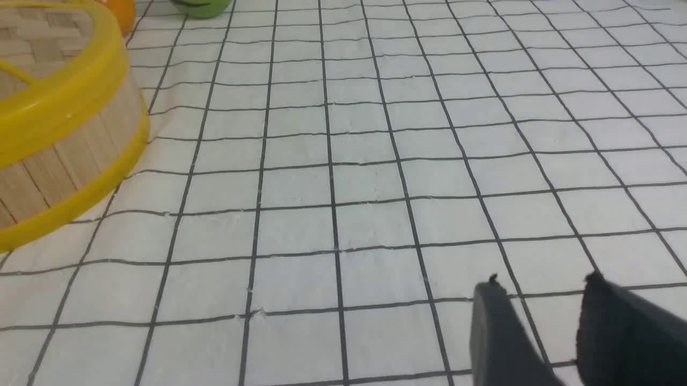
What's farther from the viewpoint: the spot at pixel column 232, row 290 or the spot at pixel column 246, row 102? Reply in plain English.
the spot at pixel column 246, row 102
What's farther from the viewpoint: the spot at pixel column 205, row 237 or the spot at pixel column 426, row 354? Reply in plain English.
the spot at pixel column 205, row 237
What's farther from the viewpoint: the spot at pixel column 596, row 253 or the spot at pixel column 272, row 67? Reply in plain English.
the spot at pixel column 272, row 67
